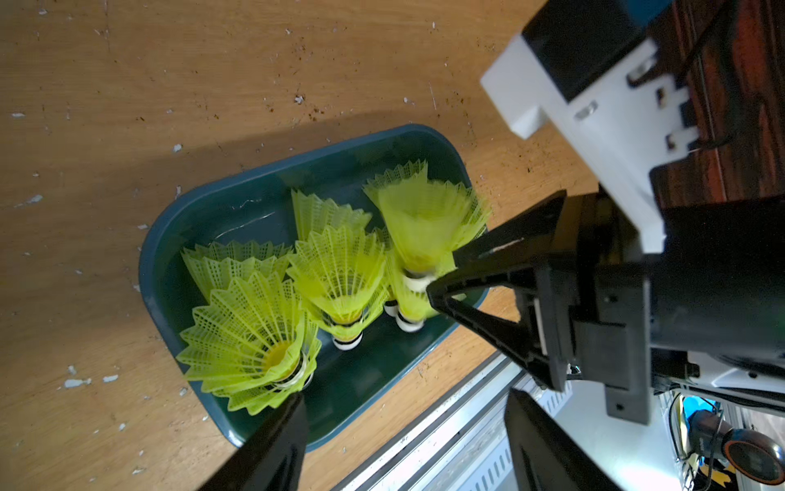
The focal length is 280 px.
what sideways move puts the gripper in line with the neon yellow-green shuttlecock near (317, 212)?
0.06 m to the left
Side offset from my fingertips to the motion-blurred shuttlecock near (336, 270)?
0.04 m to the left
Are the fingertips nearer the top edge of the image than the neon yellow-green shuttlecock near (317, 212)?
No
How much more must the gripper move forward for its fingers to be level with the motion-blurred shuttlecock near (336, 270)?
About 0.10 m
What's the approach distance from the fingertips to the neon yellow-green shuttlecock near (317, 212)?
About 0.13 m
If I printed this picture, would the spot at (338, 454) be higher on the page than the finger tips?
No
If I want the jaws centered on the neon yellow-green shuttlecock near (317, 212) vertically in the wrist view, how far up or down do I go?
0.02 m up
